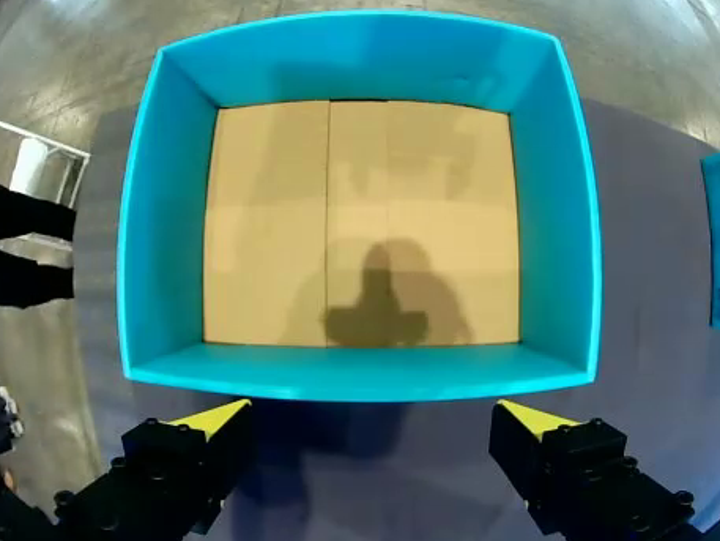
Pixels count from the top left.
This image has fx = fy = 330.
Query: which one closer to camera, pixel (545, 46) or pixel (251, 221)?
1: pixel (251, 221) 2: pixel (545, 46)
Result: 2: pixel (545, 46)
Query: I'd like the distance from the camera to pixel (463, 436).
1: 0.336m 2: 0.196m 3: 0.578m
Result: 1: 0.336m
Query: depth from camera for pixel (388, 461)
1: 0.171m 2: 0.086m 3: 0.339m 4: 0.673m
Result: 3: 0.339m
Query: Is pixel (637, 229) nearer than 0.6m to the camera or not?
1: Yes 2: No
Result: 1: Yes
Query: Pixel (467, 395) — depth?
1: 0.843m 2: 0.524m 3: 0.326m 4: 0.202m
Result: 4: 0.202m
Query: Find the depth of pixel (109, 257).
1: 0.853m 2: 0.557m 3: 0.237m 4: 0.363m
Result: 4: 0.363m
